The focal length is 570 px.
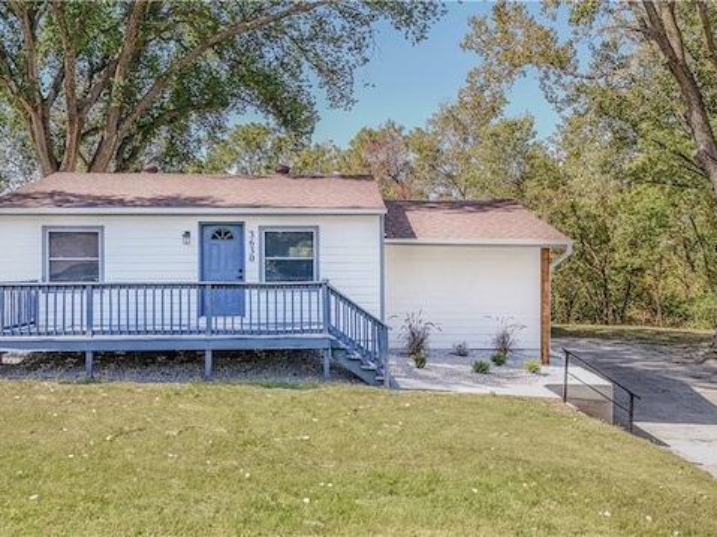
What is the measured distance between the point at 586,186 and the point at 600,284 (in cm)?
861

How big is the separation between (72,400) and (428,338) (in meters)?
7.47

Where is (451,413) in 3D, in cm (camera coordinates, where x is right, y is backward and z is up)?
(116, -727, -182)

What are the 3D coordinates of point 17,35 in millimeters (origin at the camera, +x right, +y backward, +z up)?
(-10437, -16865, 7142)

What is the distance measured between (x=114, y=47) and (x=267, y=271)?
1032 centimetres

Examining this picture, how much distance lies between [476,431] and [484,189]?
74.5 feet

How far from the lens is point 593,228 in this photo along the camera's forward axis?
1054 inches

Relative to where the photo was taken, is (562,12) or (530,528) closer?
(530,528)

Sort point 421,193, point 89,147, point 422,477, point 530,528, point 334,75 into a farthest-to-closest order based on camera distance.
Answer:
point 421,193
point 89,147
point 334,75
point 422,477
point 530,528

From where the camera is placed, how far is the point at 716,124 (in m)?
18.3

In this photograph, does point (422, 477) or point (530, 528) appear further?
point (422, 477)

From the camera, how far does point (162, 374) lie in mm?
9230

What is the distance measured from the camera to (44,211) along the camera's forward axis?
9857 millimetres

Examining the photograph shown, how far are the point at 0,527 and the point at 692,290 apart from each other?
97.5 feet

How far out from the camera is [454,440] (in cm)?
613

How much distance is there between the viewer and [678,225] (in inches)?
1020

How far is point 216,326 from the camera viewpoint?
30.4 ft

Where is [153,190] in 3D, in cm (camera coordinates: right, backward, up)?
(-421, -1148, 160)

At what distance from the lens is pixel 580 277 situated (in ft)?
93.5

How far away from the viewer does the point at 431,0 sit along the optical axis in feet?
54.5

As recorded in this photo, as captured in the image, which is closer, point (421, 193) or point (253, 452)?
point (253, 452)

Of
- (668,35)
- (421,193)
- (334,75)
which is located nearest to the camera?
(668,35)

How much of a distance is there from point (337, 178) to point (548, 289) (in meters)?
5.26
